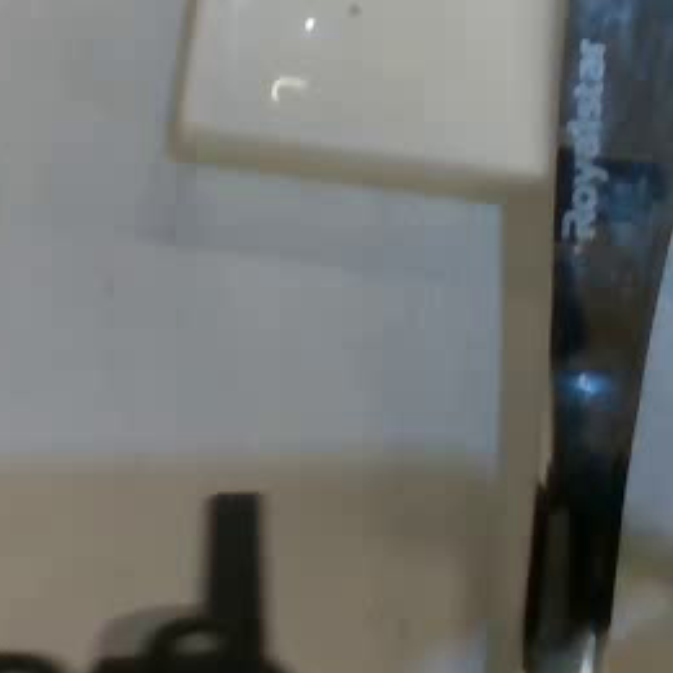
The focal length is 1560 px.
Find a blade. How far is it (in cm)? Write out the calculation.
Location: (635, 53)
Edges: (555, 229), (668, 241)
Apparent size = √((668 − 555)² + (241 − 229)²) = 114 px
True size ≈ 1.4 cm
Depth = focal length × true size / apparent size = 1560 × 1.4 / 114 = 19.2 cm
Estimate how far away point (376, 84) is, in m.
0.196
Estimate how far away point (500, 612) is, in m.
0.208
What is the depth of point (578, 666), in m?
0.200
